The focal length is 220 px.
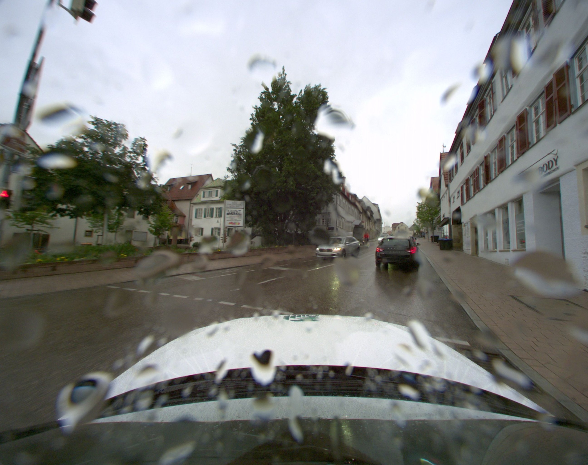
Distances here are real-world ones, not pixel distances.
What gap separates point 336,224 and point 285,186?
11.4 metres

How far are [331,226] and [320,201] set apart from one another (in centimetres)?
878

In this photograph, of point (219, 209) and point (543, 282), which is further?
point (219, 209)

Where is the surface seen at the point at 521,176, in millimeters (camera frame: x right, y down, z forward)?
(8506, -2057, 8381)

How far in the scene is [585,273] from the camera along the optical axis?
5.49 m

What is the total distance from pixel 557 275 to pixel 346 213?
28.4 metres

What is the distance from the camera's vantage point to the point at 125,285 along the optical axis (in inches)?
269

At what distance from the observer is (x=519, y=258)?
28.6 ft

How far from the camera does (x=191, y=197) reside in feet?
148

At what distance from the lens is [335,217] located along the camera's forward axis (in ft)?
94.2

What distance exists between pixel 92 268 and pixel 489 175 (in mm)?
18957

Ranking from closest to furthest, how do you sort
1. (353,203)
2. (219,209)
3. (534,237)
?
(534,237) < (219,209) < (353,203)

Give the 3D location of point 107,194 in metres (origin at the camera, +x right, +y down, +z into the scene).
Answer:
(-10.33, -1.95, 11.95)

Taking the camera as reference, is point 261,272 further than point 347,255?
No

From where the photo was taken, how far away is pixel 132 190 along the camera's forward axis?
11940 millimetres

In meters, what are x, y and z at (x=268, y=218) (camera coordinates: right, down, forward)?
(-2.84, -1.21, 21.39)

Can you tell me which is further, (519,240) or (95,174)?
(95,174)

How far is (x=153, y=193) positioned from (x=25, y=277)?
19.8 feet

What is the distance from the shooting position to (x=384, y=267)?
958 cm

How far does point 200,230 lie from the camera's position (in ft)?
123

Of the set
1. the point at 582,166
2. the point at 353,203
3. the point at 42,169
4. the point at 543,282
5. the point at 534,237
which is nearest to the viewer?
the point at 582,166

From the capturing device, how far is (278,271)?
9.15 m

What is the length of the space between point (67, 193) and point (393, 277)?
14.9m
